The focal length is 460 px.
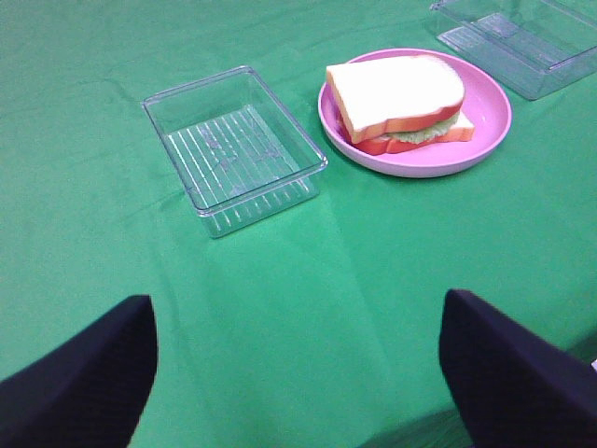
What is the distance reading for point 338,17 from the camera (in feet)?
2.315

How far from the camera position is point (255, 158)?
20.18 inches

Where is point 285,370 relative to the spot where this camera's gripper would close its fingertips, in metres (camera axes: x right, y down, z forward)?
(-0.008, 0.098, 0.239)

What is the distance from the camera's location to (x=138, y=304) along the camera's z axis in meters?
0.108

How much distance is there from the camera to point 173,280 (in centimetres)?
41.5

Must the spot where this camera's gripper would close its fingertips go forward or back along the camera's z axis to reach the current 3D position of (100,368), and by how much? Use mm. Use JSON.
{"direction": "back", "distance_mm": 31}

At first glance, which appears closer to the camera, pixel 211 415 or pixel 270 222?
pixel 211 415

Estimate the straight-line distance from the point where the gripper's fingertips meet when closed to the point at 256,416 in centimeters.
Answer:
25.2

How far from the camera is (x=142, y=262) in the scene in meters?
0.429

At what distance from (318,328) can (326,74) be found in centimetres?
29.1

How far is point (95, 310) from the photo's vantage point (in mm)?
399

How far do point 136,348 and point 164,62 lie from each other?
603 mm

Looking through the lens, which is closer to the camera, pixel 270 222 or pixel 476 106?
pixel 270 222

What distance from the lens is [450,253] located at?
0.424 metres

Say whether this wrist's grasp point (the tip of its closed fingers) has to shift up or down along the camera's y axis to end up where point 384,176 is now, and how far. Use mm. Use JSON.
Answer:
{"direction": "up", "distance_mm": 60}

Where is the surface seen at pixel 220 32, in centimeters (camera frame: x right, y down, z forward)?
(-11.4, -25.5, 68.9)

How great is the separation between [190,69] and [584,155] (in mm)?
489

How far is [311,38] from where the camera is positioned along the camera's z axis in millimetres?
669

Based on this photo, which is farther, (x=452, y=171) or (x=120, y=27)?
(x=120, y=27)

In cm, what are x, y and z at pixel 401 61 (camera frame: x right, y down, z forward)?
(11.9, -16.2, 52.6)

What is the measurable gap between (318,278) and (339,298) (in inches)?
1.03

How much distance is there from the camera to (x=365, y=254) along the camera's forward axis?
42.6cm

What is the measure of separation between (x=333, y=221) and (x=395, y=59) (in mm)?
213

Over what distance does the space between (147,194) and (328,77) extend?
237 millimetres

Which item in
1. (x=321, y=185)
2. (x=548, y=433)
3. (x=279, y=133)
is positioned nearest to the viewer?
(x=548, y=433)

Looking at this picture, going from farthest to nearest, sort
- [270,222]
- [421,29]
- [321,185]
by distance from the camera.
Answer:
[421,29] → [321,185] → [270,222]

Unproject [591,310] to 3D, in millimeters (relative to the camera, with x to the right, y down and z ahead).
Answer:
(244, 88, 384)
